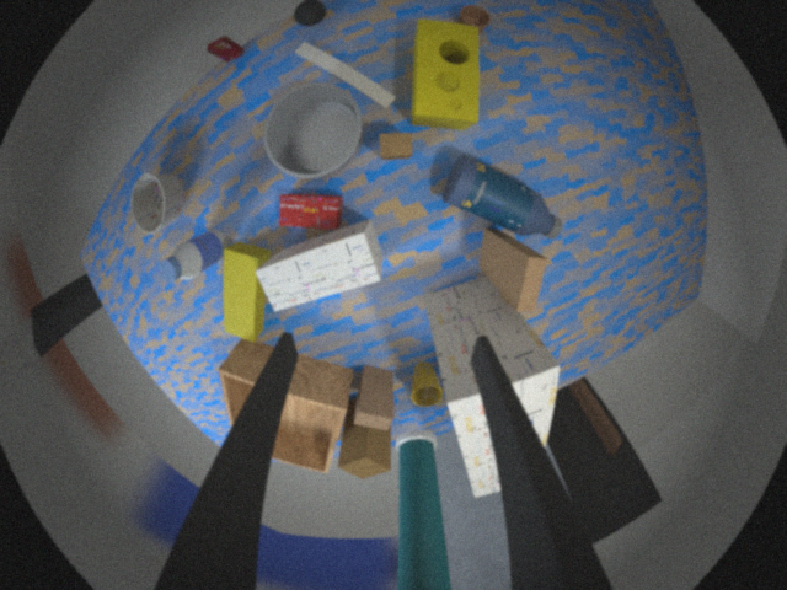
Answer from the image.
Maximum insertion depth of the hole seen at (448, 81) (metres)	0.005 metres
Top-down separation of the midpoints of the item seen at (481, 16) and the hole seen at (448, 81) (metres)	0.127 metres
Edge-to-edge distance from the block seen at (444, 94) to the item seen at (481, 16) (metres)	0.023 metres
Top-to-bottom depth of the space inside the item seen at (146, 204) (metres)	0.044 metres
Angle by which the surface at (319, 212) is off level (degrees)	0°
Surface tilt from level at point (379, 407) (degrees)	90°
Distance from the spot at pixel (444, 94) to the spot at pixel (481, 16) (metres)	0.164 metres
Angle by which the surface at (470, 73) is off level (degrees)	0°
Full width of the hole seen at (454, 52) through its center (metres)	0.032 metres
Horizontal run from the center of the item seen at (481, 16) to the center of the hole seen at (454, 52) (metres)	0.089 metres
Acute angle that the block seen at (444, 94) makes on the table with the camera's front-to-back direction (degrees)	3°
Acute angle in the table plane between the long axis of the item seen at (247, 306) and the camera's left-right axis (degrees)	72°
